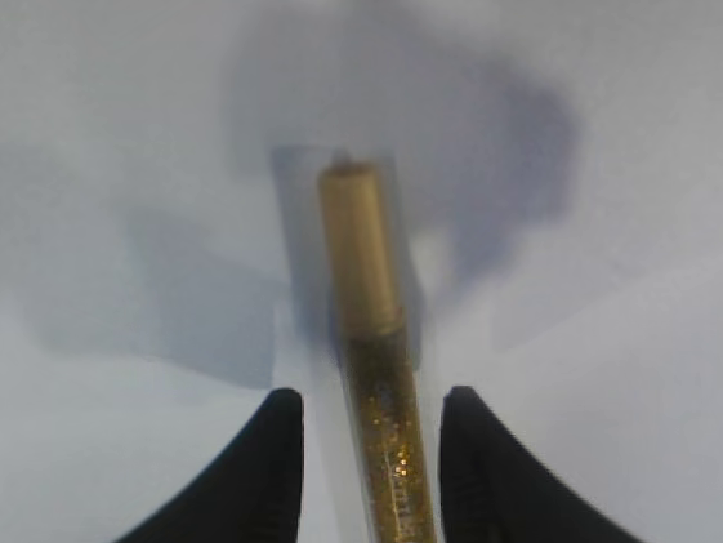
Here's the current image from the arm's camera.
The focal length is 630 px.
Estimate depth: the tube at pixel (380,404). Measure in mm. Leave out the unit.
127

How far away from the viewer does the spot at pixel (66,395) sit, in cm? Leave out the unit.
13.1

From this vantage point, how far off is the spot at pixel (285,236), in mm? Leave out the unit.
122

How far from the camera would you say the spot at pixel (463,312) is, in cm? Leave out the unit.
13.2

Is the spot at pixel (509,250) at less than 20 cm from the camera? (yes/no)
Yes.

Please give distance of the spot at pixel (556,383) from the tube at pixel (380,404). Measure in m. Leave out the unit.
0.042

